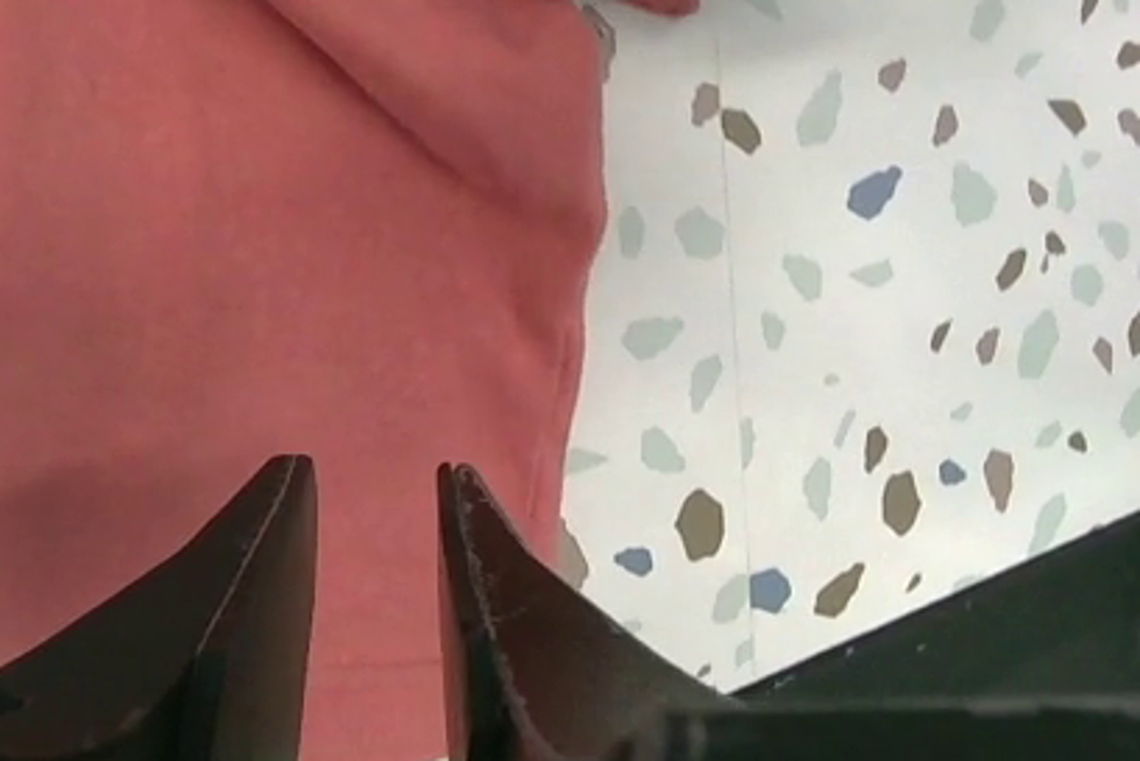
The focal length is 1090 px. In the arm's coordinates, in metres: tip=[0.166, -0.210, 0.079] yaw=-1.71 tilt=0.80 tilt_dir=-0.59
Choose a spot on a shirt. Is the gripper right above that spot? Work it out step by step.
Shirt: at (140, 101)
Spot straight below the gripper: (235, 381)
Gap right in the picture ≈ -0.017 m
Gap up in the picture ≈ 0.054 m
Picture right, in the arm's axes = (cos(yaw), sin(yaw)) = (cos(-1.71), sin(-1.71)) = (-0.139, -0.990)
Picture up, in the arm's axes = (-sin(yaw), cos(yaw)) = (0.990, -0.139)
Move = gap right × picture right + gap up × picture up = -0.017 × (-0.139, -0.990) + 0.054 × (0.990, -0.139) = (0.056, 0.009) m
New position = tip + move = (0.166, -0.210) + (0.056, 0.009) = (0.222, -0.201) m
Distance to move = √(0.056² + 0.009²) = 0.057 m
Lined up (within 0.02 m)? 0.057 ≥ 0.02, so no
